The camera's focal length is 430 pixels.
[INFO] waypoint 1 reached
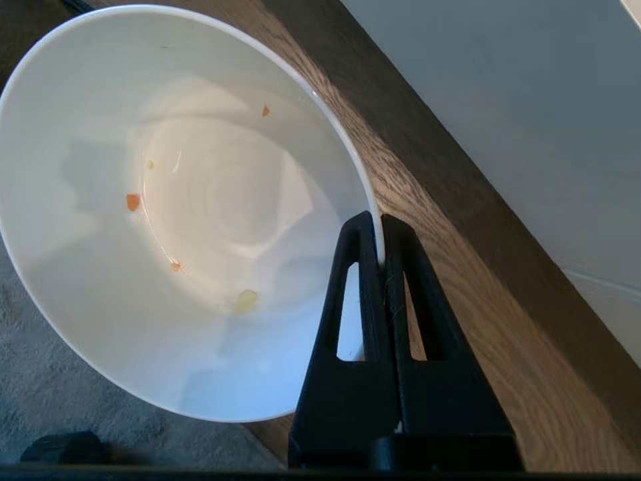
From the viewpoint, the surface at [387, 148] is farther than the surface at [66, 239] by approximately 46.7 cm.
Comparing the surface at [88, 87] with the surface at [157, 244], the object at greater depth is the surface at [157, 244].
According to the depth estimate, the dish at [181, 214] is 17.8 cm from the camera.
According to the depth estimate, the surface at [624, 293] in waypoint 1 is 43.8 cm from the camera.
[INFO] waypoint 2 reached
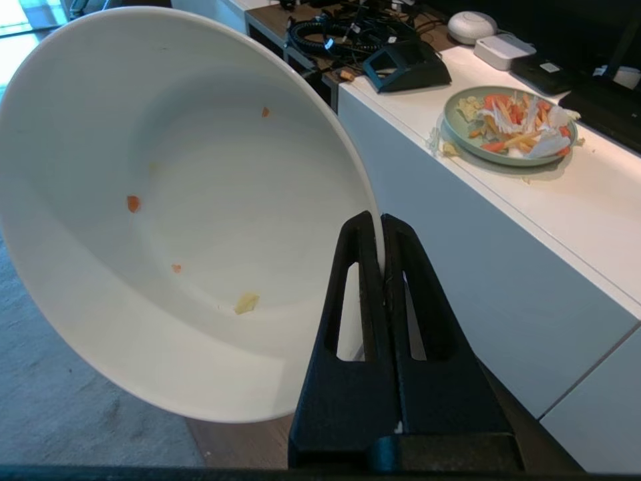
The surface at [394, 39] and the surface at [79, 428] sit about 90.7 cm from each other.
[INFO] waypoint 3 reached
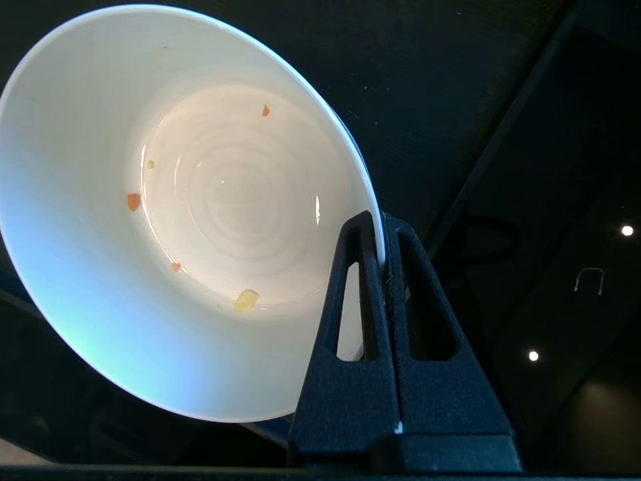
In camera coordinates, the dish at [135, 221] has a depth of 17.9 cm.
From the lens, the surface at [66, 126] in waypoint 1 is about 14.5 cm away.
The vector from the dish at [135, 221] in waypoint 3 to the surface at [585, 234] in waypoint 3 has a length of 19.6 cm.
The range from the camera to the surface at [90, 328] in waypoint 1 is 16.3 cm.
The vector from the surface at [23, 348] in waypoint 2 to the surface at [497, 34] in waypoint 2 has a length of 115.6 cm.
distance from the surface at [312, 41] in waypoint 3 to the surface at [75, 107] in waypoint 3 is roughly 10.1 cm
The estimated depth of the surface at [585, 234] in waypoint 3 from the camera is 18.9 cm.
